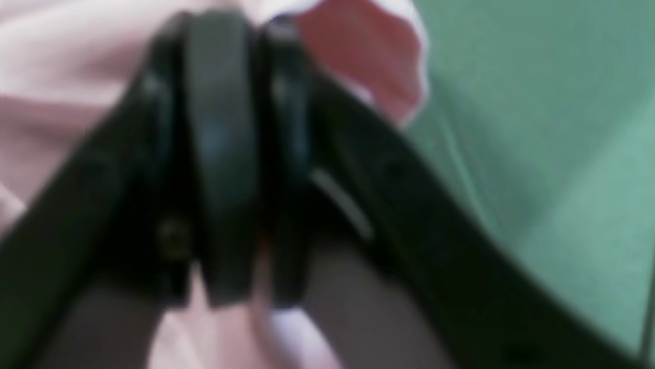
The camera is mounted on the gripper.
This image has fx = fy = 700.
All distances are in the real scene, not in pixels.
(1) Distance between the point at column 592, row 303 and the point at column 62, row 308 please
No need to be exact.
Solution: 0.18 m
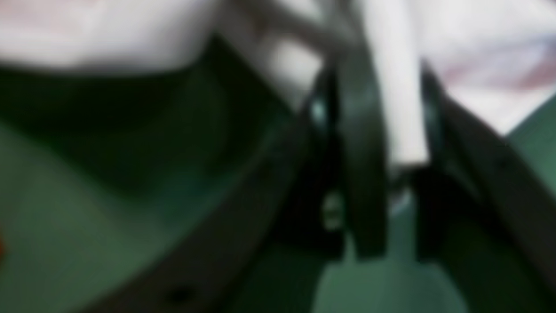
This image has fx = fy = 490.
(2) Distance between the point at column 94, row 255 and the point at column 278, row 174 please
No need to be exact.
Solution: 0.14 m
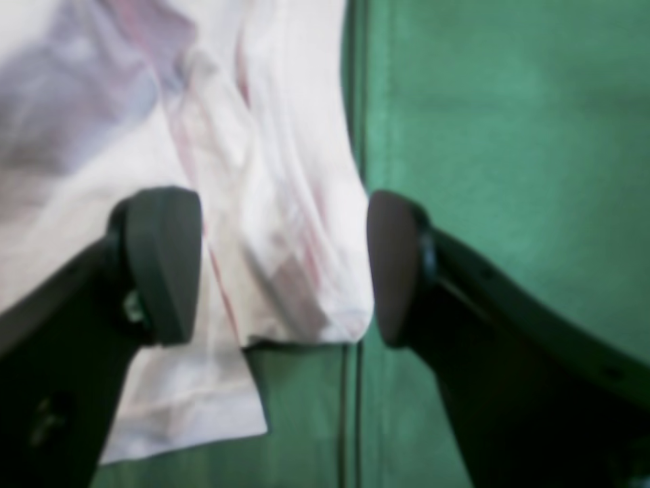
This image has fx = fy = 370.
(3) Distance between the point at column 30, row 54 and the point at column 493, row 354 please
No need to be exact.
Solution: 0.20 m
